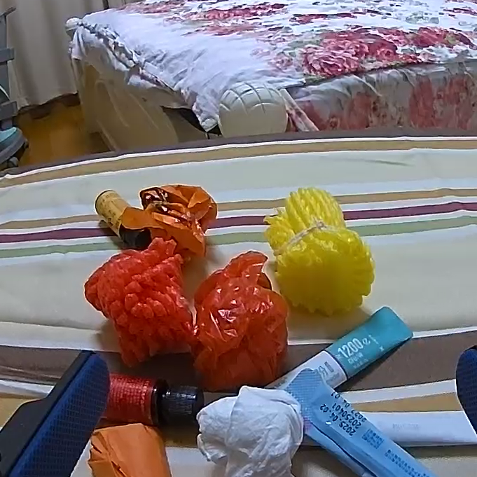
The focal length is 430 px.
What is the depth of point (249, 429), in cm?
14.8
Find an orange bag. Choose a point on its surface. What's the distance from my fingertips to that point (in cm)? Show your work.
Where the fingertips would meet: at (280, 348), depth: about 13.1 cm
Orange bag: at (242, 316), depth: about 18.9 cm
Forward = object depth - fingertip depth = 18.9 - 13.1 = 5.8 cm
Right of the fingertips: about -1.7 cm
Down from the fingertips: about 0.1 cm
Straight-line distance = sqrt(forward^2 + right^2 + down^2) = sqrt(5.8^2 + (-1.7)^2 + 0.1^2) = 6.0 cm
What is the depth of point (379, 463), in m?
0.153
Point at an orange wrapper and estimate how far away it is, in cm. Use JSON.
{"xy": [129, 465], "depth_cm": 15.8}
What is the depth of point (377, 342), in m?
0.214
